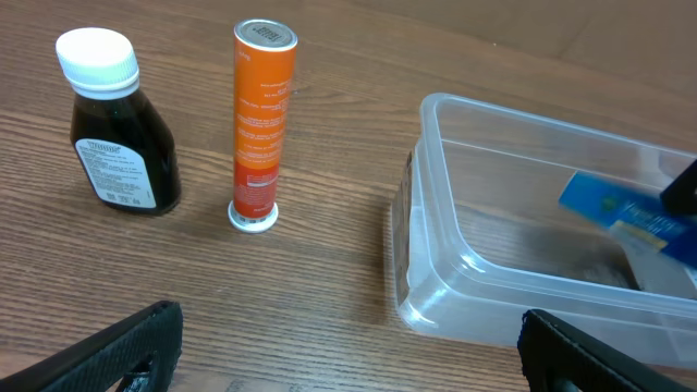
**Question:** Am I closer to the dark brown bottle at column 122, row 141 or to the container at column 480, row 191? Answer in a sentence.
**Answer:** The dark brown bottle sits closer.

**Question:** The white cap at column 98, row 60: how far in front of the fingers, along the direction the hand points in m? Tell me briefly.
**Answer:** 0.095m along the approach axis.

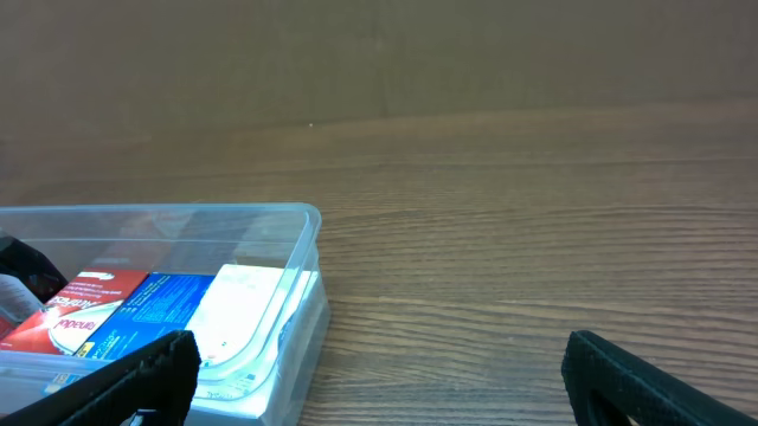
**Question:** Am I closer to the container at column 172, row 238 or to the red box at column 59, row 327? Answer in a sentence.
**Answer:** The container sits closer.

